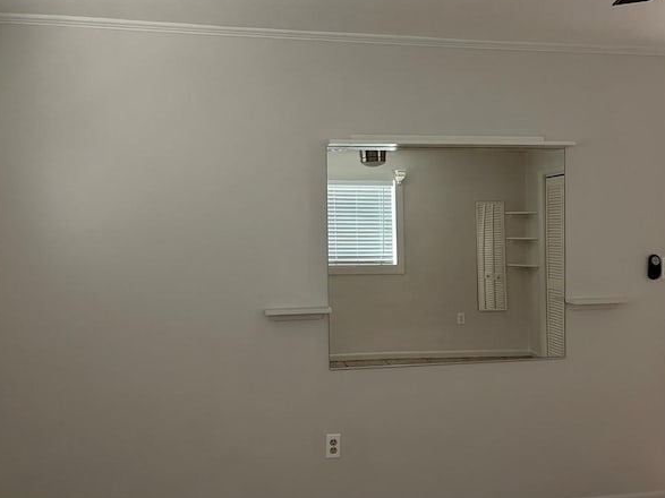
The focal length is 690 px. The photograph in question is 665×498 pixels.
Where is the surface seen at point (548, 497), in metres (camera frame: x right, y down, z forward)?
(1.02, 1.17, 3.25)

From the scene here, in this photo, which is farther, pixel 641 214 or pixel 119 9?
pixel 641 214

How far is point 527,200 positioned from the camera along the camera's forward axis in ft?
10.5

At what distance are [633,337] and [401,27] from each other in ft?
6.06

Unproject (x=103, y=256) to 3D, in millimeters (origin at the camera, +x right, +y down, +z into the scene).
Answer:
(-928, 30, 2819)

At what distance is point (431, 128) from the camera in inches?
122

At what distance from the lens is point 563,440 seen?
10.7 ft

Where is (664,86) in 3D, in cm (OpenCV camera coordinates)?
(160, -78, 334)

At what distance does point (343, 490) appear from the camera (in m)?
3.04

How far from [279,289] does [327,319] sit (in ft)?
0.83

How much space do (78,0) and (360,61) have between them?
3.82 ft

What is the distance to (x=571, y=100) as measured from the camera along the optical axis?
3243 mm

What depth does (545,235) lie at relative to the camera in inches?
127

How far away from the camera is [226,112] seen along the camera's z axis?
9.58 ft

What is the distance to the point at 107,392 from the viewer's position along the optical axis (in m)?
2.84

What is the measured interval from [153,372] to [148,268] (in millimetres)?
433

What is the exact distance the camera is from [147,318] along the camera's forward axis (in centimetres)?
287

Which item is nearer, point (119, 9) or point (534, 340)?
point (119, 9)

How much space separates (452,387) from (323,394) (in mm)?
602

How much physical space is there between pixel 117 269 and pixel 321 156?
976 millimetres
